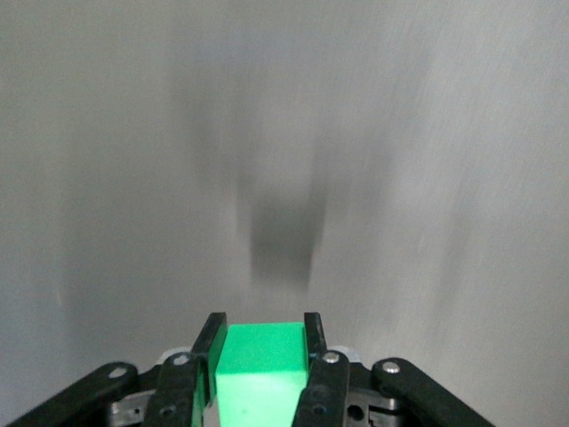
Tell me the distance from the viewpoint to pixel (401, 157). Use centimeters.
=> Approx. 18.6 centimeters.
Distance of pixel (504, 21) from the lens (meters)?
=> Approx. 0.164 meters.
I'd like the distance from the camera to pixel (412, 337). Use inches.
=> Approx. 8.0 inches.
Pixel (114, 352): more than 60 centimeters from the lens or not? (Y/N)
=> N.
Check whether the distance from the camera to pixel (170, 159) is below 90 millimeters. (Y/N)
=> N.
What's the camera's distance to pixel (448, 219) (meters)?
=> Approx. 0.186 meters.
